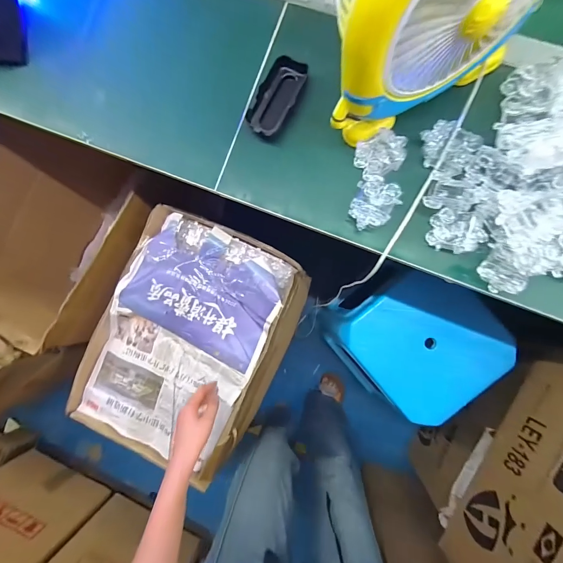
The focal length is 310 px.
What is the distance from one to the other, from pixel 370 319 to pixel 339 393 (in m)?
0.566

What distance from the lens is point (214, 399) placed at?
527 mm

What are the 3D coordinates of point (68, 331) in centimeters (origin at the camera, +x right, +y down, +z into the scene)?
(-52.9, 12.4, 77.4)

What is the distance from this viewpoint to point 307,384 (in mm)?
1221

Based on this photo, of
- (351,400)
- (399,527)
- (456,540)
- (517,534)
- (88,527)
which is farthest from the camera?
(351,400)

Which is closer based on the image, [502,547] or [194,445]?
[194,445]

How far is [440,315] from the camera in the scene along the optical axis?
79.8cm

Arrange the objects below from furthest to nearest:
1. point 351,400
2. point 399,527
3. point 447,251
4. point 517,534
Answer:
point 351,400
point 399,527
point 517,534
point 447,251

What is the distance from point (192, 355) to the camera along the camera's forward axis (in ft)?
2.289

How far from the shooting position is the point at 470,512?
0.669 metres

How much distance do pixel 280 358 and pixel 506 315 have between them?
21.02 inches

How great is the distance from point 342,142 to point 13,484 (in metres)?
1.458

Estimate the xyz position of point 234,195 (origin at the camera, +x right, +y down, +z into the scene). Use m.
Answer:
(-0.071, -0.129, 0.466)

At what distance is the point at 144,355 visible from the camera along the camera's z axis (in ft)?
2.342

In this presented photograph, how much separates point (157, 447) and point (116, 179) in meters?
0.963

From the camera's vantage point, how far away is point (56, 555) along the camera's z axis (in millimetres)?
927

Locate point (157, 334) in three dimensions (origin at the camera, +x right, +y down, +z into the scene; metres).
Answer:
(-0.283, 0.120, 0.712)

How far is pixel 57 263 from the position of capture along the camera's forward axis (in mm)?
1130

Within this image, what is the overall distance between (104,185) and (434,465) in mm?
1463

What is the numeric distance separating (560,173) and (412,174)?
0.170 m

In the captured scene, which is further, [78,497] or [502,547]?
[78,497]

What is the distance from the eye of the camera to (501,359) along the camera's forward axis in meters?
0.684
